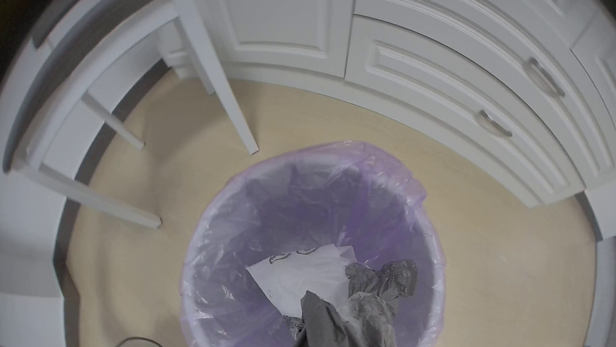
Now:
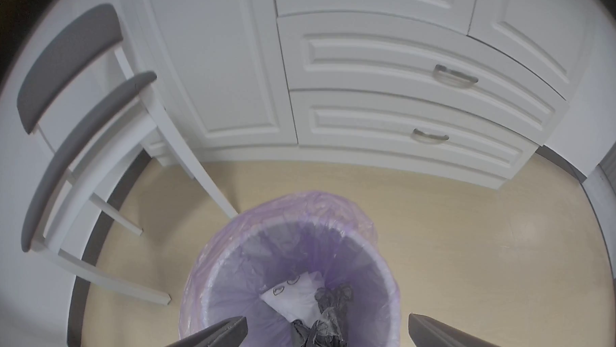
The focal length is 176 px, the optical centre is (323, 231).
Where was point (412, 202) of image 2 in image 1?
[449, 186]
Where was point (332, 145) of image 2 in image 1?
[384, 92]
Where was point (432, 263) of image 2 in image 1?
[449, 258]
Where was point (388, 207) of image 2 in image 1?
[423, 182]
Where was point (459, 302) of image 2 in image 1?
[460, 305]
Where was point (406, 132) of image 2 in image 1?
[471, 110]
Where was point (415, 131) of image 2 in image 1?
[481, 112]
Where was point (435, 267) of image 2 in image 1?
[451, 262]
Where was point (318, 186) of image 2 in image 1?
[354, 133]
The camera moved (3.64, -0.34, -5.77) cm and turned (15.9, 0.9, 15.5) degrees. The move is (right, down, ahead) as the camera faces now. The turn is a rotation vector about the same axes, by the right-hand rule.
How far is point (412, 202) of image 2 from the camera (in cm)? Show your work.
In image 1: (449, 186)
Lens distortion: too large to triangulate
Estimated depth ~ 51.1 cm
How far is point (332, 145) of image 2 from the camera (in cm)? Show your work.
In image 1: (384, 92)
Lens distortion: too large to triangulate
Estimated depth ~ 52.4 cm
